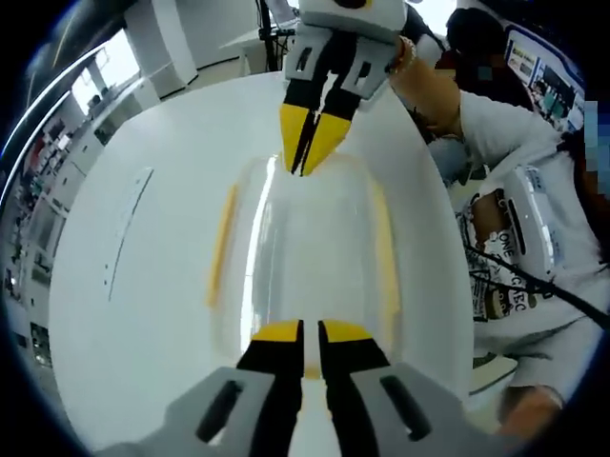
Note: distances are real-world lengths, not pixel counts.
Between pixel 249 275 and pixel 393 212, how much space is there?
192mm

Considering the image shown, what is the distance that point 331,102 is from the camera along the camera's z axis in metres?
0.117

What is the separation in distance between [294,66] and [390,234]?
20.4 centimetres

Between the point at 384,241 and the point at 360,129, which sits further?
the point at 360,129

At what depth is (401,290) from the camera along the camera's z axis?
19.8cm

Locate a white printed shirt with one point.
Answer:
[500,249]

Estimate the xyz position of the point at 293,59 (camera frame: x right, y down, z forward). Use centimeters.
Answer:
(-1.2, -12.3, 10.9)

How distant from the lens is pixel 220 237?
24.2cm

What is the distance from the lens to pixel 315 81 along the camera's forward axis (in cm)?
11.5

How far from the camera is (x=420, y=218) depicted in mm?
236

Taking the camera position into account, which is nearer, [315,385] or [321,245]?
[315,385]

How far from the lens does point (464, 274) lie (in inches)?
7.68

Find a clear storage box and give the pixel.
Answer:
[310, 248]

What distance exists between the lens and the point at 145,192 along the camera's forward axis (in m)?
0.299

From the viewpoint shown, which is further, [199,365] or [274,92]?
[274,92]

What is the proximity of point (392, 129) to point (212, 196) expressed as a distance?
0.335 m

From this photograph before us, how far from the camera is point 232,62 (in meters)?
3.016

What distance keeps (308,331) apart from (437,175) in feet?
0.958

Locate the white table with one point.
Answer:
[143,314]

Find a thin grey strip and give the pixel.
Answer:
(125, 233)

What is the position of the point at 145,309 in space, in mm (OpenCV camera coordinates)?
(-234, 118, 197)
